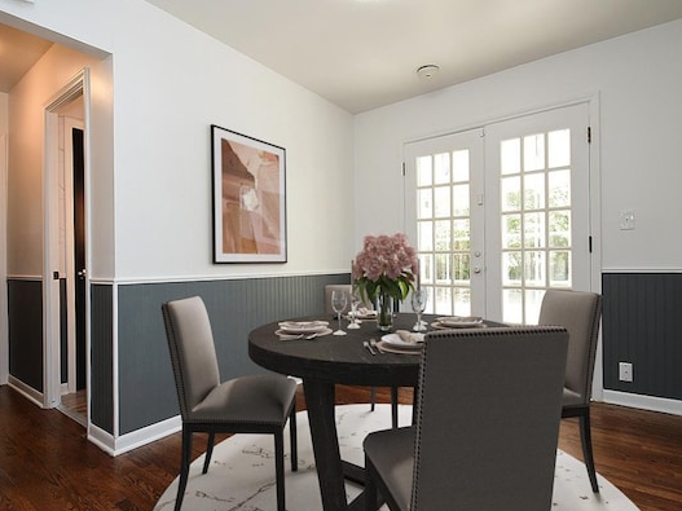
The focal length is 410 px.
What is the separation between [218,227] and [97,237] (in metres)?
0.74

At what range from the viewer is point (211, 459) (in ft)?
6.91

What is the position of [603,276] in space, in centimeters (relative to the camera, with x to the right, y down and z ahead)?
(192, 16, 297)

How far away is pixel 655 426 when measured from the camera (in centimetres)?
250

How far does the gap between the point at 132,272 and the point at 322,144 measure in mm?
2232

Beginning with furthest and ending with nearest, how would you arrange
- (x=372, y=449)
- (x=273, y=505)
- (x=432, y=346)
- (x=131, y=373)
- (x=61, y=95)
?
(x=61, y=95) → (x=131, y=373) → (x=273, y=505) → (x=372, y=449) → (x=432, y=346)

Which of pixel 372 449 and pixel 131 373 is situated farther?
pixel 131 373

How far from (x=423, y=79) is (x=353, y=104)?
82 cm

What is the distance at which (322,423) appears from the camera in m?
1.48

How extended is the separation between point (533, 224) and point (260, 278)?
2.22 meters

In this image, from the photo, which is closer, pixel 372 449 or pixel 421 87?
pixel 372 449

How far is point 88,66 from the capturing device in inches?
98.6

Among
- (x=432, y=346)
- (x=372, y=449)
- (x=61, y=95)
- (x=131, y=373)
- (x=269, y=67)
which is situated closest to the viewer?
(x=432, y=346)

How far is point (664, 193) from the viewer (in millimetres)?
2761

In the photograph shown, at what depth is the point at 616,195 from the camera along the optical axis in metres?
2.93

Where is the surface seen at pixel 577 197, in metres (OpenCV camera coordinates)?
(1.78, -0.43, 3.08)

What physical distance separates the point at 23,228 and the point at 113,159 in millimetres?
1765

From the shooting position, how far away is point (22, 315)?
3382 millimetres

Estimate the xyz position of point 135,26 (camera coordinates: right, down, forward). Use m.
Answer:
(-1.21, -1.35, 2.44)

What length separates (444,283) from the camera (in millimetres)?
3736

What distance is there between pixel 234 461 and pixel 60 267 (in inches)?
88.3

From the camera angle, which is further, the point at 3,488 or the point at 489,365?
the point at 3,488

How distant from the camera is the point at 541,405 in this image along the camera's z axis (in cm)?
95
